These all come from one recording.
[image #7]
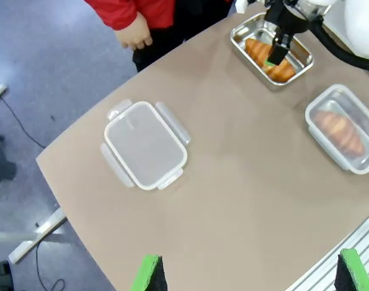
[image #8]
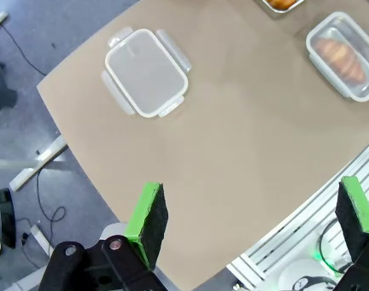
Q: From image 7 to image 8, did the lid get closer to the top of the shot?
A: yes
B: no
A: A
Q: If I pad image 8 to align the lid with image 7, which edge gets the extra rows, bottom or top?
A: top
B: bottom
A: A
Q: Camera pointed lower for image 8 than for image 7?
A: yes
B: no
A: A
